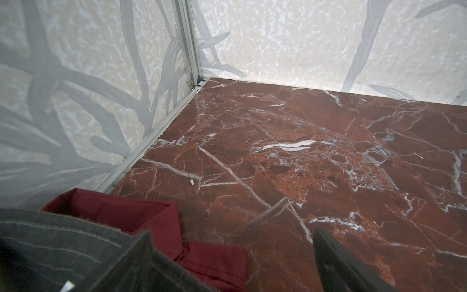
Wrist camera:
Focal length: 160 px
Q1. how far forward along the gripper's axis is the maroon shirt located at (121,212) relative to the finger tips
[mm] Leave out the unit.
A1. 61

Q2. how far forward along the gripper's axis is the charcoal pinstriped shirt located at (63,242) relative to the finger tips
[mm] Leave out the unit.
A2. 9

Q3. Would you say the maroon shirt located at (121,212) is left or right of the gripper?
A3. left

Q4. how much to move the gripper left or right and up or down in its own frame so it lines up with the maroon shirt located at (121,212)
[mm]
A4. 113 to the left and 45 down

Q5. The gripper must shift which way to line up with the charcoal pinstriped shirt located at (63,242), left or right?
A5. left

